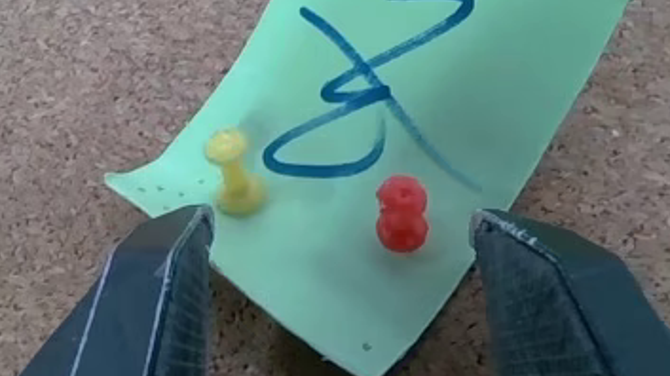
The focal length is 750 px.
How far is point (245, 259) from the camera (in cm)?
11.8
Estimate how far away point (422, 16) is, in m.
0.125
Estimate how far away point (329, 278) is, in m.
0.114
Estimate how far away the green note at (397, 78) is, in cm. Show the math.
Actual size ≈ 5.5 cm
Edges: (271, 3), (538, 163)
Apparent size = √((538 - 271)² + (163 - 3)²) = 311 px
Depth = focal length · actual size / apparent size = 750 · 5.5 / 311 = 13.3 cm
